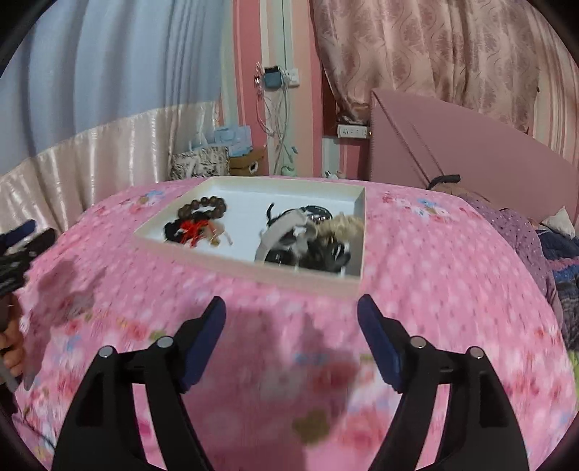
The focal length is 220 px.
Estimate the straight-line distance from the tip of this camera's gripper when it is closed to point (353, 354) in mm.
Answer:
89

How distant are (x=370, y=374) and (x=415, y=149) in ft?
3.276

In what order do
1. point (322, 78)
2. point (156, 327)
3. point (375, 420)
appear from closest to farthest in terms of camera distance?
point (375, 420), point (156, 327), point (322, 78)

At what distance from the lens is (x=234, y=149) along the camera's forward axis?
0.934 metres

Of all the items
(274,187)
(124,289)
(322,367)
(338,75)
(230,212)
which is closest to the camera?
(322,367)

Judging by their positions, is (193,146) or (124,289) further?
(193,146)

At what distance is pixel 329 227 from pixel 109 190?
708 mm

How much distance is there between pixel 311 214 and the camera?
14.27 inches

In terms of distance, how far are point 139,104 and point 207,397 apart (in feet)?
2.646

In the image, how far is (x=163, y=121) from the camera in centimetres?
59.6

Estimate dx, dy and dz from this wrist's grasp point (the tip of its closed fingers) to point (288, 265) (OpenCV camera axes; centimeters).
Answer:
(-0.2, -0.6, 12.4)

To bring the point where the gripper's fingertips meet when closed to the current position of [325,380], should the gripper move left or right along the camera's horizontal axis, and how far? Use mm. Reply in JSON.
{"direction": "right", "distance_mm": 27}

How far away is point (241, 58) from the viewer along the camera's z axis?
0.847m

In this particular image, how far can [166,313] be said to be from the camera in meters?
0.205

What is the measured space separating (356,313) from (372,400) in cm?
9.0

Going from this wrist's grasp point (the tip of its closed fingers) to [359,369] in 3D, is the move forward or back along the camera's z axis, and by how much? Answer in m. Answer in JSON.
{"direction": "forward", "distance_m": 0.023}

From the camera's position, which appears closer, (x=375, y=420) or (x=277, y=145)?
(x=375, y=420)

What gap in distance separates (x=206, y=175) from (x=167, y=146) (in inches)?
7.76

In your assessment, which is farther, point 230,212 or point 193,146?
point 193,146

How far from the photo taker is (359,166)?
3.513ft

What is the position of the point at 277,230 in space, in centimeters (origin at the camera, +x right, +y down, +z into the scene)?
(-1.3, -0.8, 23.3)

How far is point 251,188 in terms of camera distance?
0.448 m

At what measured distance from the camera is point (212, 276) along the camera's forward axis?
0.255 meters

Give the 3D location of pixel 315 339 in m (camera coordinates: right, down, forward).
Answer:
(0.022, 0.090, 0.183)

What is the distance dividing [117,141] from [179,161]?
0.916ft

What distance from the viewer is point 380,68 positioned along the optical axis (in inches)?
29.15

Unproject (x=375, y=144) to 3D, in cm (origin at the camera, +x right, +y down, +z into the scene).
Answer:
(37.5, -41.0, 87.4)
